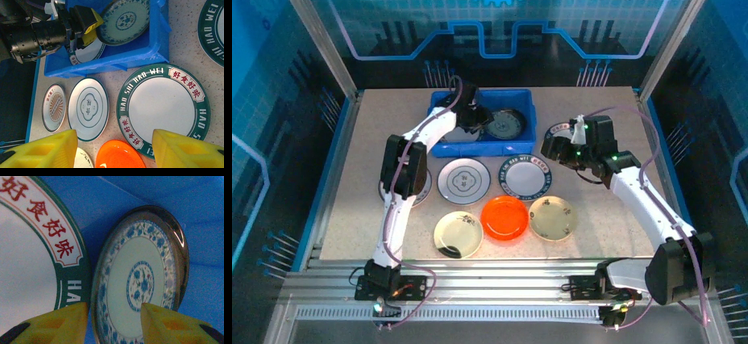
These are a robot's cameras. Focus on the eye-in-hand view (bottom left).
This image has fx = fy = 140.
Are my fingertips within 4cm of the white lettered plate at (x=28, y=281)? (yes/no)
no

